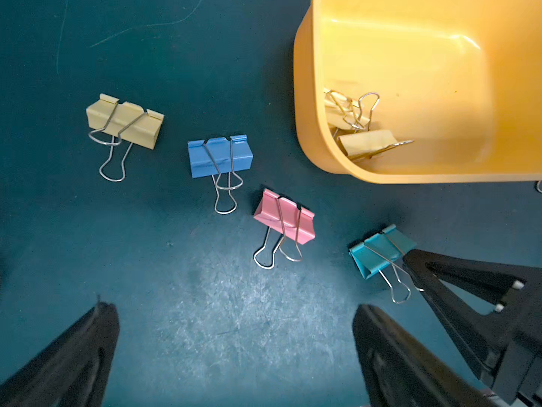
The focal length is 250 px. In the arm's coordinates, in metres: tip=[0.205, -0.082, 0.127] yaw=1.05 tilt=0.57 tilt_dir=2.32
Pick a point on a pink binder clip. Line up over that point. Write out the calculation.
Pink binder clip: pixel (278, 212)
Where the gripper would land: (210, 251)
Error right in the picture ≈ 0.056 m
Error up in the picture ≈ 0.031 m
Picture right, in the arm's axes = (cos(yaw), sin(yaw)) = (cos(1.05), sin(1.05)) = (0.498, 0.867)
Picture up, in the arm's axes = (-sin(yaw), cos(yaw)) = (-0.867, 0.498)
Move = error right × picture right + error up × picture up = 0.056 × (0.498, 0.867) + 0.031 × (-0.867, 0.498) = (0.001, 0.064) m
New position = tip + move = (0.205, -0.082) + (0.001, 0.064) = (0.206, -0.018) m
Length of the move = √(0.001² + 0.064²) = 0.064 m
Already lined up (within 0.02 m)? 0.064 ≥ 0.02, so no
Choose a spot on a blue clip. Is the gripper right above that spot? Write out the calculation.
Blue clip: pixel (203, 168)
Where the gripper would land: (210, 251)
Error right in the picture ≈ -0.006 m
Error up in the picture ≈ 0.065 m
Picture right, in the arm's axes = (cos(yaw), sin(yaw)) = (cos(1.05), sin(1.05)) = (0.498, 0.867)
Picture up, in the arm's axes = (-sin(yaw), cos(yaw)) = (-0.867, 0.498)
Move = error right × picture right + error up × picture up = -0.006 × (0.498, 0.867) + 0.065 × (-0.867, 0.498) = (-0.059, 0.027) m
New position = tip + move = (0.205, -0.082) + (-0.059, 0.027) = (0.146, -0.055) m
Length of the move = √((-0.059)² + 0.027²) = 0.065 m
Lined up (within 0.02 m)? 0.065 ≥ 0.02, so no
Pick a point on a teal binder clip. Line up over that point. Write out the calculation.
Teal binder clip: pixel (376, 254)
Where the gripper would land: (210, 251)
Error right in the picture ≈ 0.149 m
Error up in the picture ≈ -0.007 m
Picture right, in the arm's axes = (cos(yaw), sin(yaw)) = (cos(1.05), sin(1.05)) = (0.498, 0.867)
Picture up, in the arm's axes = (-sin(yaw), cos(yaw)) = (-0.867, 0.498)
Move = error right × picture right + error up × picture up = 0.149 × (0.498, 0.867) + (-0.007) × (-0.867, 0.498) = (0.080, 0.126) m
New position = tip + move = (0.205, -0.082) + (0.080, 0.126) = (0.285, 0.044) m
Length of the move = √(0.080² + 0.126²) = 0.149 m
Already lined up (within 0.02 m)? 0.149 ≥ 0.02, so no
